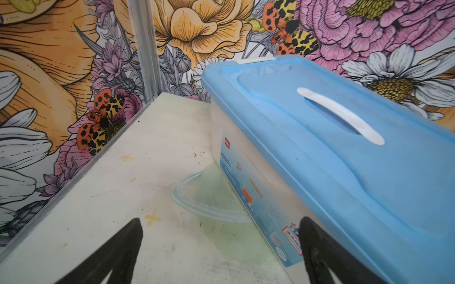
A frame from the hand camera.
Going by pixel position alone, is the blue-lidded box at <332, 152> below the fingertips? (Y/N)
N.
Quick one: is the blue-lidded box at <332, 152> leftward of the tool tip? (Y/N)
N
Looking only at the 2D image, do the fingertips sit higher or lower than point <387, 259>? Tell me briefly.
In the 2D image, the fingertips appear higher than point <387, 259>.
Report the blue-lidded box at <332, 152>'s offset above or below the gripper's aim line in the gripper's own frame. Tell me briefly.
Nudge it 7 mm up.
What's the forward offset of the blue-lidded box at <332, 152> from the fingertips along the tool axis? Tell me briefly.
67 mm in the pointing direction.
